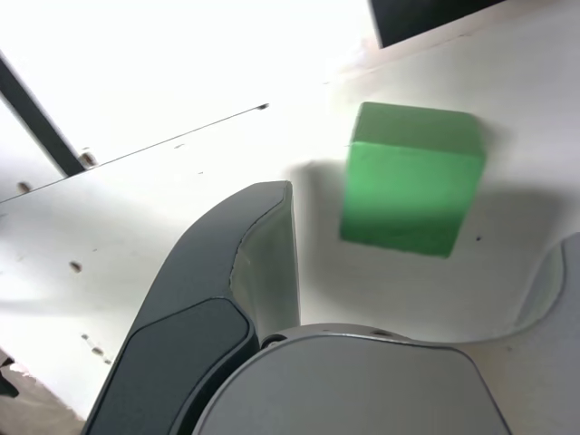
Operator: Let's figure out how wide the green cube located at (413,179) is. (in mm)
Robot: 39mm
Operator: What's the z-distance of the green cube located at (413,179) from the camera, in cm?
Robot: 10.8cm
